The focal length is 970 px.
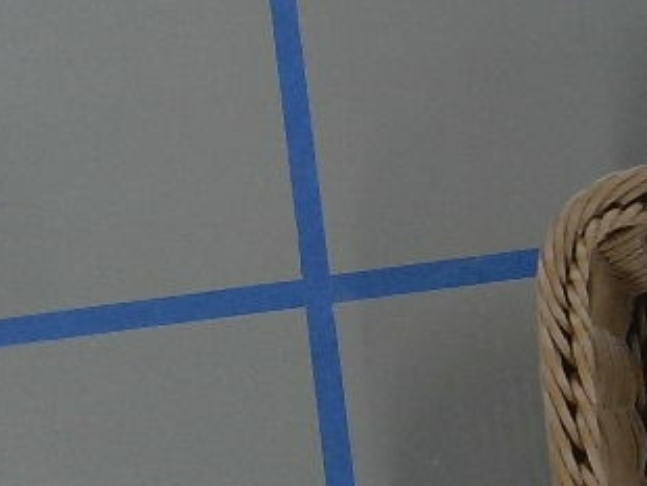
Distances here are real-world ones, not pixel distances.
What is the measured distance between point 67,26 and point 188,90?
0.06 metres

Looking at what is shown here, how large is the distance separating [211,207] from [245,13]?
0.08 m

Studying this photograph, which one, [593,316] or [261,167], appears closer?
[593,316]

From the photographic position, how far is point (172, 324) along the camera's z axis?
0.36 meters

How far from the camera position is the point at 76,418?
36.4 cm

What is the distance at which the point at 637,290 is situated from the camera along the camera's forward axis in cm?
33.0

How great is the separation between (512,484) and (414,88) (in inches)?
5.81

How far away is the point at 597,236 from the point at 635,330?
0.07m

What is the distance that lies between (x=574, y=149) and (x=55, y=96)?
0.652 feet

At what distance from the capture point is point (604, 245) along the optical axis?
29.2 cm

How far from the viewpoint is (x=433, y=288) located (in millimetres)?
355

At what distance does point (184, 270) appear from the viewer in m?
0.36

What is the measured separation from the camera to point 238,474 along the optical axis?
0.36 metres

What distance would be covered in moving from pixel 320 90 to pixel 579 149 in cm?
9.9

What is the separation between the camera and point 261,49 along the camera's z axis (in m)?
0.37

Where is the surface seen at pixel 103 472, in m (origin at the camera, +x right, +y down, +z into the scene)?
(-0.079, 0.083, 0.361)

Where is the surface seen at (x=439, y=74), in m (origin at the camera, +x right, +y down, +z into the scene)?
(0.044, -0.064, 0.361)

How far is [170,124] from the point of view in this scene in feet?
1.21

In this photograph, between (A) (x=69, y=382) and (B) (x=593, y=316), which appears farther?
(A) (x=69, y=382)

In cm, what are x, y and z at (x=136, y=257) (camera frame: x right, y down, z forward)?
(-7.0, 0.5, 36.7)
